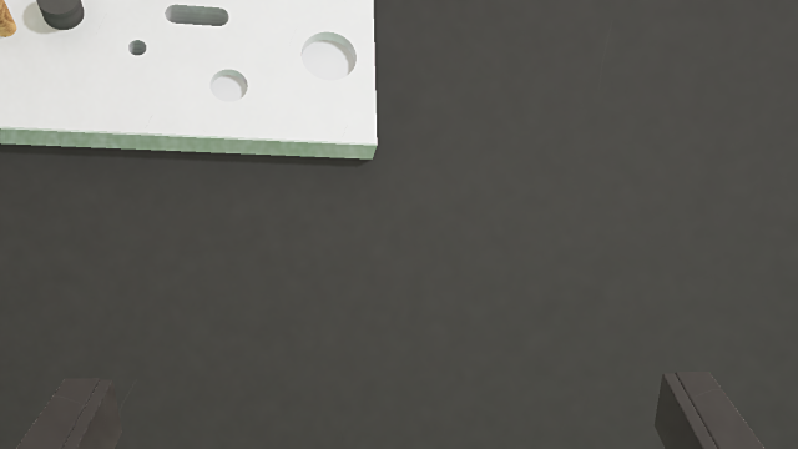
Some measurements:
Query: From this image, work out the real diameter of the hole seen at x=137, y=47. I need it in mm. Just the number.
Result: 6
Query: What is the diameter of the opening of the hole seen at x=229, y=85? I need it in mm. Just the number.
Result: 12
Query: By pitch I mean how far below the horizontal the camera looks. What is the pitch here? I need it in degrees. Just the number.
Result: 68
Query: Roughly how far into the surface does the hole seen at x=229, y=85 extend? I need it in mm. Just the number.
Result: 4
